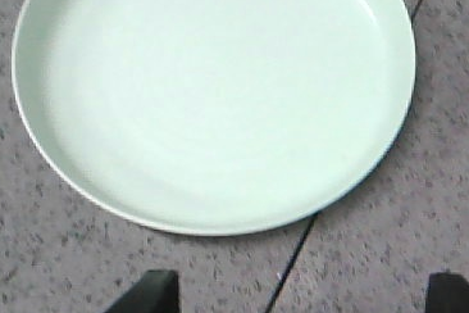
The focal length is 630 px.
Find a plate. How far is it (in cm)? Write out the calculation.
Location: (214, 51)
Edge pixels: (12, 62), (414, 62)
Apparent size = 414 - 12 = 402 px
Physical size ≈ 17.9 cm
Distance from the camera = focal length * physical size / apparent size = 630 * 17.9 / 402 = 28.1 cm
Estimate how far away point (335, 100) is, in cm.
30.1
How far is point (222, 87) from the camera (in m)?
0.301
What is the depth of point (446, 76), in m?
0.315
